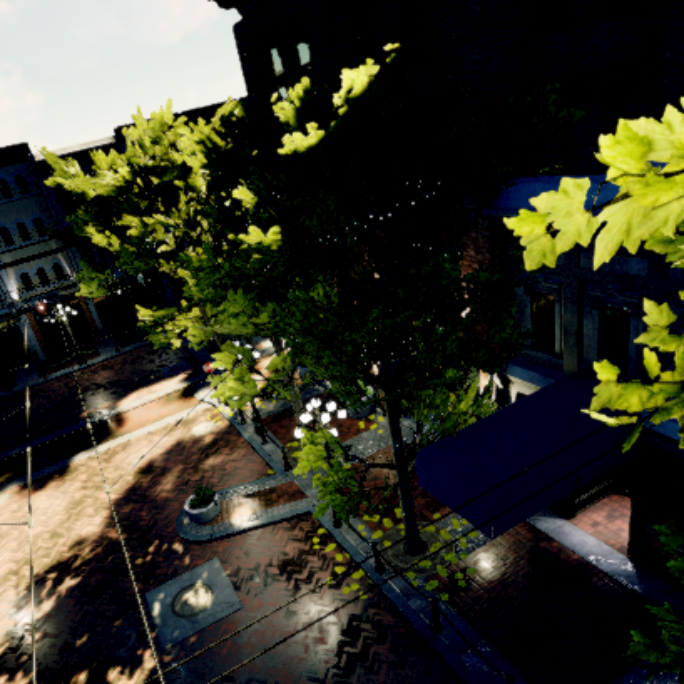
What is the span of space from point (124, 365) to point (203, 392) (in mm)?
8044

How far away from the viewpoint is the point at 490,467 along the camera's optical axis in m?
9.07

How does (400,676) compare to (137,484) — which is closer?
(400,676)

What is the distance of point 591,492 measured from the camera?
43.6 feet

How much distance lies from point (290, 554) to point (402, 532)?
297 centimetres

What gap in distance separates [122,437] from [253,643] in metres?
12.6

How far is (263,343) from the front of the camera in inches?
1107

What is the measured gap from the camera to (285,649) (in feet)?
36.0

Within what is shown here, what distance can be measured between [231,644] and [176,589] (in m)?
2.53

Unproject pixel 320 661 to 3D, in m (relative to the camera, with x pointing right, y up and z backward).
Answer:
(-0.47, -6.66, -10.61)

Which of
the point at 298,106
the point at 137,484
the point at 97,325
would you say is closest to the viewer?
the point at 298,106

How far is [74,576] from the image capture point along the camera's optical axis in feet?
46.0

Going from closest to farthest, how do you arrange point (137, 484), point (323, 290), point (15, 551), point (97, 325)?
1. point (323, 290)
2. point (15, 551)
3. point (137, 484)
4. point (97, 325)

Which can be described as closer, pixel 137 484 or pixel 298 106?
pixel 298 106

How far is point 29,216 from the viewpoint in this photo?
30.9m

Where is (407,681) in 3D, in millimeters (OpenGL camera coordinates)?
(1237, -6572, -9994)

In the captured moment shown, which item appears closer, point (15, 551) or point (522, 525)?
point (522, 525)

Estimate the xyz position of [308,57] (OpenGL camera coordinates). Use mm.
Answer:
(-1044, 7962, -15862)

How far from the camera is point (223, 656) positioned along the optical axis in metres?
11.0

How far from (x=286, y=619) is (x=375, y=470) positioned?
5540 mm

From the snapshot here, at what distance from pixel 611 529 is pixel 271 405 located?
12.5 metres

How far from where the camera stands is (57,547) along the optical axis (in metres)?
15.3

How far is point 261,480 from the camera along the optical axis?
54.3 ft
